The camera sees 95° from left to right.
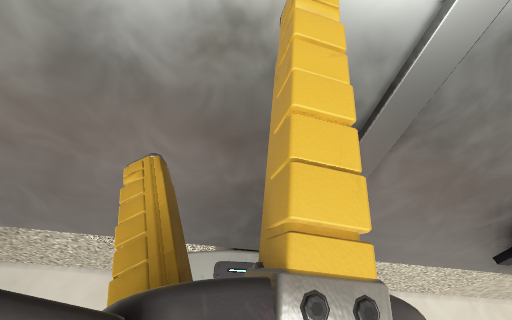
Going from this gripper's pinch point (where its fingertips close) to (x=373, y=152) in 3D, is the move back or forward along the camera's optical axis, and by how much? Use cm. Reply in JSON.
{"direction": "forward", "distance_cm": 8.9}

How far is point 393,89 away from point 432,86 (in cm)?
2.9

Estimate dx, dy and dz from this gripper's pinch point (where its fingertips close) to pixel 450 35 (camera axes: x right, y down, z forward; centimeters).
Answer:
(13.4, -7.3, 2.0)

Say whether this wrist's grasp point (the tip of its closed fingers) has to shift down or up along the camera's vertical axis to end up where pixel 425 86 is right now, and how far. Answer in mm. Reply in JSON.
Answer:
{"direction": "up", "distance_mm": 46}

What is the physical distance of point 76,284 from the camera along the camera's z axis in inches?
85.83

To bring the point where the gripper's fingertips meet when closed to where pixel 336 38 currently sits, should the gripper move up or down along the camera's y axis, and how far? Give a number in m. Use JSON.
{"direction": "up", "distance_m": 0.023}

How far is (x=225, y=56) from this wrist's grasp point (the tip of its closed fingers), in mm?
80

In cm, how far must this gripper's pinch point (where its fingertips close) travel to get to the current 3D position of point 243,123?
8.1

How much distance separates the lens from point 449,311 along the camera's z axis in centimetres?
272.6

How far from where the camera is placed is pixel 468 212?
1.030 ft

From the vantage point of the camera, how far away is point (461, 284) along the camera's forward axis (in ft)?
8.725

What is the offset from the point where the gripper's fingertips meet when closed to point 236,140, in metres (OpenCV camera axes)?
(-0.019, -0.007, 0.090)

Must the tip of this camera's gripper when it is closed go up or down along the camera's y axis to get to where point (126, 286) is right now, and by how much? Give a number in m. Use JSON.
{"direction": "down", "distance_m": 0.056}

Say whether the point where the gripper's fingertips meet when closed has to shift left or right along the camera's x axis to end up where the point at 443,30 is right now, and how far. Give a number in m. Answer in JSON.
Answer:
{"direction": "right", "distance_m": 0.127}

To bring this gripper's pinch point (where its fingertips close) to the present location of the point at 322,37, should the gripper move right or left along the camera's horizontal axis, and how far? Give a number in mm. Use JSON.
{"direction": "right", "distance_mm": 19}

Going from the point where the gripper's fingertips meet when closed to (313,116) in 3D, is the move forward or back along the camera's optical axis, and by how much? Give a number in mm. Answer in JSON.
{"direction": "back", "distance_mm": 85}

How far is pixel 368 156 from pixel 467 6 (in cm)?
12.8

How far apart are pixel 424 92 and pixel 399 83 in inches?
0.95

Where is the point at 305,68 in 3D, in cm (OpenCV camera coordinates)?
(1.3, -2.4, 6.0)

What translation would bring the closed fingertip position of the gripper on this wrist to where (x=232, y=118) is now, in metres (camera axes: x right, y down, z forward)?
(-0.021, -0.025, 0.074)
